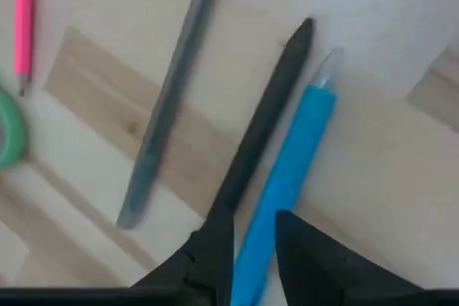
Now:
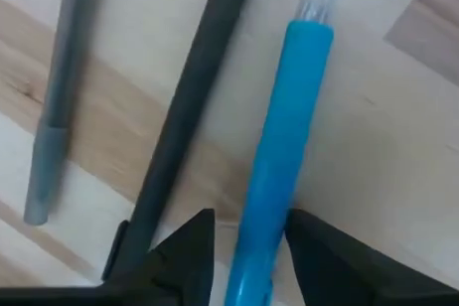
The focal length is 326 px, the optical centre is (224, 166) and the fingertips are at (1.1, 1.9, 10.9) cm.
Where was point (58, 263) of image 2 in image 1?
[135, 263]
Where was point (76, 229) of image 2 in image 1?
[154, 236]
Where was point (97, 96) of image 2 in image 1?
[184, 133]
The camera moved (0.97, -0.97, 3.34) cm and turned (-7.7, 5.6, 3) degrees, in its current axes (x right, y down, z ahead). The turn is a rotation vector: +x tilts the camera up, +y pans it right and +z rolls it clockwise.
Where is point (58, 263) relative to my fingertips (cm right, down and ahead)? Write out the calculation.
Same point in image 1: (135, 263)
Lens distortion: small
Without the rotation = (135, 263) rotated by (7.7, -5.6, -3) degrees = (107, 224)
Shift in x = 107 - 58 = 49 px
Pixels from centre = 107 - 224 = -117 px
Depth = (focal length × move right - pixels from centre × move ahead) / shift = (326 × 0.97 - (-117) × 3.34) / 49 = (316.22 - (-390.78)) / 49 = 707 / 49 = 14.4 cm
Right of the camera = (x - centre x) × depth / focal length = (58 - 224) × 14.4 / 326 = -7.3 cm
Down from the camera = (y - centre y) × depth / focal length = (263 - 166) × 14.4 / 326 = 4.3 cm
From the fingertips = (right, down, depth) - fingertips = (-7.3, 4.3, 14.4) - (1.1, 1.9, 10.9) = (-8.4, 2.4, 3.5) cm
Between the fingers? no
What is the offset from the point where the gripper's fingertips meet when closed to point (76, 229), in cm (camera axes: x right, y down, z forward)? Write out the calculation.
Same point in image 1: (154, 236)
Lens distortion: small
Without the rotation = (154, 236) rotated by (7.7, -5.6, -3) degrees = (124, 197)
Shift in x = 124 - 76 = 48 px
Pixels from centre = 124 - 224 = -100 px
Depth = (focal length × move right - pixels from centre × move ahead) / shift = (326 × 0.97 - (-100) × 3.34) / 48 = (316.22 - (-334)) / 48 = 650.22 / 48 = 13.5 cm
Right of the camera = (x - centre x) × depth / focal length = (76 - 224) × 13.5 / 326 = -6.1 cm
Down from the camera = (y - centre y) × depth / focal length = (229 - 166) × 13.5 / 326 = 2.6 cm
From the fingertips = (right, down, depth) - fingertips = (-6.1, 2.6, 13.5) - (1.1, 1.9, 10.9) = (-7.2, 0.7, 2.6) cm
Between the fingers? no
